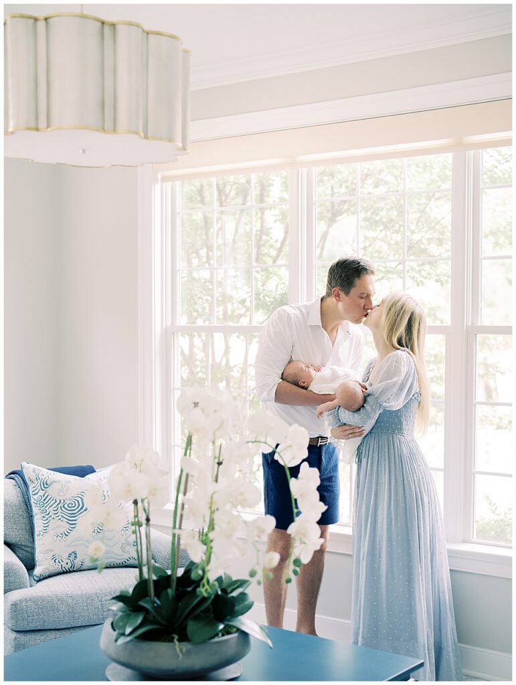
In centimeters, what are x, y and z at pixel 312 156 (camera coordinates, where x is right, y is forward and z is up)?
(29, 403, 99)

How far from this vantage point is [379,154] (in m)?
3.84

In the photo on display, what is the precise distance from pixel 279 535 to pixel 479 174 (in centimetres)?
199

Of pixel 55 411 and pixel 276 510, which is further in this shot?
pixel 55 411

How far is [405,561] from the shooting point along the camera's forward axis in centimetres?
325

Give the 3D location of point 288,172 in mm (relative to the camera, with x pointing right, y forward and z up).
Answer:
(172, 4223, 945)

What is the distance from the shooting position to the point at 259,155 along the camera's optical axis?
414 cm

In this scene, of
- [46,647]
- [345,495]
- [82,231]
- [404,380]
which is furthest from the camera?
[82,231]

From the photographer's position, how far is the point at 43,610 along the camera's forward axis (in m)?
2.99

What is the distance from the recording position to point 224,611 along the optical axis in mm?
1860

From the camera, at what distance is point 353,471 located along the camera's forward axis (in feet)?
13.3

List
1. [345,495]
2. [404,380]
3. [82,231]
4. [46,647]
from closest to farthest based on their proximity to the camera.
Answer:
[46,647]
[404,380]
[345,495]
[82,231]

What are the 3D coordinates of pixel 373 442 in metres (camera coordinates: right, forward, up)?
(0.51, 3.38, -0.45)

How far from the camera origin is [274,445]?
191 centimetres

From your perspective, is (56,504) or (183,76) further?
(56,504)

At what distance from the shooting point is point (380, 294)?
3.94 meters

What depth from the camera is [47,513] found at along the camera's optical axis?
3.34 meters

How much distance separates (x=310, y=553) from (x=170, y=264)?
3.04m

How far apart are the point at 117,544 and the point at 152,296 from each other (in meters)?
1.66

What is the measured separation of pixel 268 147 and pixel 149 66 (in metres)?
2.06

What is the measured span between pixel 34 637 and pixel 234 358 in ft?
6.38

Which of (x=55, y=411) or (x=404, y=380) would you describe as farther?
(x=55, y=411)

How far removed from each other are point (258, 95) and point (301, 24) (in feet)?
1.96
